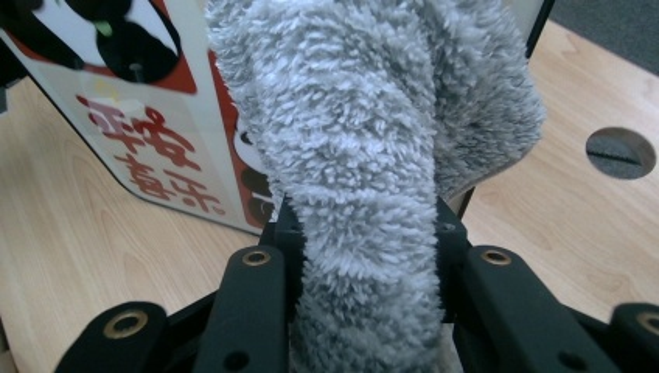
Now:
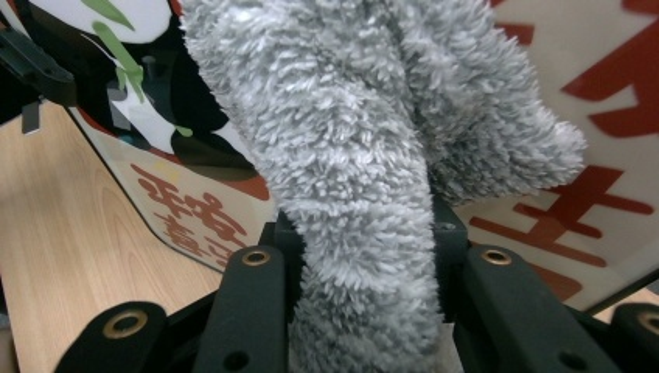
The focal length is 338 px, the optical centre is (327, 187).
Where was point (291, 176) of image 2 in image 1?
moved
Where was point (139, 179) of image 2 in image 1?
[90, 114]
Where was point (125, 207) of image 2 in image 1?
[95, 170]
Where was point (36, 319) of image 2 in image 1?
[16, 282]
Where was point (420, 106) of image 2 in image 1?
moved
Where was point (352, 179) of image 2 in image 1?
moved
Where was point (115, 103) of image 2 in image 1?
[38, 14]
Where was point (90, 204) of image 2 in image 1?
[62, 172]
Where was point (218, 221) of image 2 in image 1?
[167, 142]
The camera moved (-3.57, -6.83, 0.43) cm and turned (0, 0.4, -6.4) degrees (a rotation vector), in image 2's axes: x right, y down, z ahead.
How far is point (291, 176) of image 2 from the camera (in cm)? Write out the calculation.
In image 1: it moved, so can't triangulate
Depth by eye: about 7.3 cm
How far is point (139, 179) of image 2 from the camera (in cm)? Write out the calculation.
In image 1: (90, 114)
Lens distortion: small
With the camera's turn undone = (90, 114) rotated by (0, -0.4, 6.4) degrees = (96, 87)
Disparity in y = 87 - 179 = -92 px
Pixels from centre = 87 - 187 = -100 px
Depth = (focal length * move down - pixels from centre * move ahead) / disparity = (338 * (-6.83) - (-100) * 0.43) / (-92) = (-2308.54 - (-43)) / (-92) = -2265.54 / (-92) = 24.6 cm
